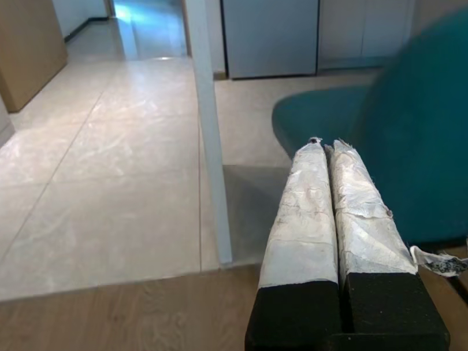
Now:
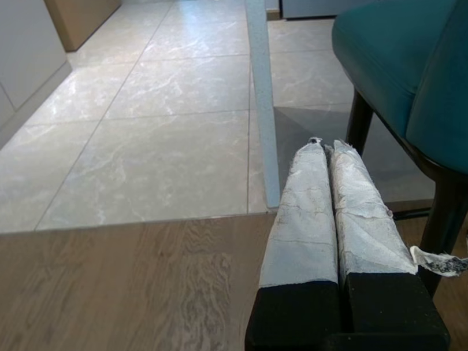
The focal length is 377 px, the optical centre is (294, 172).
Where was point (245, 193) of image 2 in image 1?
[197, 251]
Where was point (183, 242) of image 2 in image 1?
[137, 304]
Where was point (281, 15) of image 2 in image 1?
[227, 76]
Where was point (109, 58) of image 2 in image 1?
[55, 118]
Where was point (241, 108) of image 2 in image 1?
[191, 167]
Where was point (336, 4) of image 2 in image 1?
[279, 64]
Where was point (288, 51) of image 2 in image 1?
[235, 110]
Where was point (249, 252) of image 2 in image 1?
[204, 309]
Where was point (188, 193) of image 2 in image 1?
[141, 254]
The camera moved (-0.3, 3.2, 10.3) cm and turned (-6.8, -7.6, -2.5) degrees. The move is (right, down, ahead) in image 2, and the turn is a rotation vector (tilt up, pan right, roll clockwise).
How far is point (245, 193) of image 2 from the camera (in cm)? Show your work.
Same point in image 1: (197, 251)
Lens distortion: small
Corrected for the turn = (197, 251) rotated by (6.8, 7.6, 2.5) degrees = (248, 201)
Disparity in y = 201 - 193 = 8 px, too small to triangulate
Estimated depth ~ 118.1 cm
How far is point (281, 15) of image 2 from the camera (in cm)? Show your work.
Same point in image 1: (227, 76)
Lens distortion: small
Corrected for the turn = (227, 76) rotated by (6.8, 7.6, 2.5) degrees = (281, 26)
Disparity in y = 26 - 15 = 11 px
Pixels from centre = 26 - 172 = -146 px
Depth = (focal length * move down - pixels from centre * move ahead) / disparity = (377 * 3.2 - (-146) * 10.3) / 11 = (1206.4 - (-1503.8)) / 11 = 2710.2 / 11 = 246.4 cm
